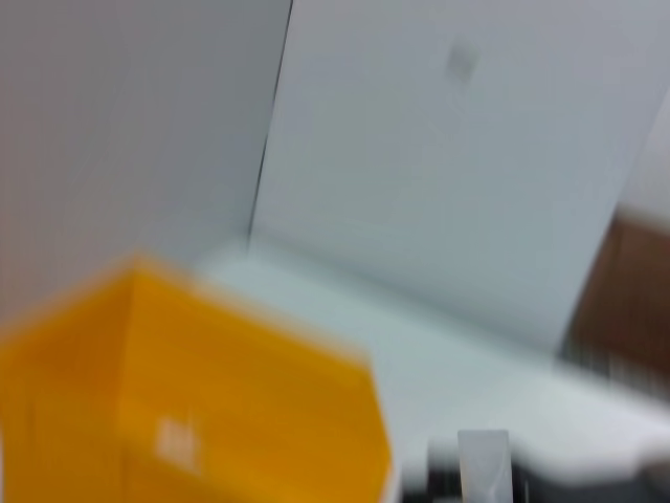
Which lies at a shorter distance from the camera: the spot at (309, 42) or the spot at (186, 104)? Return JSON.

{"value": "spot at (186, 104)"}

Which is nearest the camera out of the spot at (624, 42) and the spot at (86, 29)? Return JSON.

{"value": "spot at (86, 29)"}

Is the spot at (38, 143) in front of the spot at (546, 212), as seen from the camera? Return JSON.

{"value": true}

The spot at (229, 156) — depth in cm? Return JSON.

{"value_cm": 70.5}

Please determine how far apart the spot at (309, 42) and the spot at (624, 42) are. (in cm) Return JSON.

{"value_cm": 32.8}

Can you measure the spot at (229, 156) to the spot at (38, 143) in cm? Return JSON.

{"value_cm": 28.4}

Calculate the distance from the spot at (546, 212) to the spot at (86, 29). (in cm) Return JSON.

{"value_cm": 50.3}

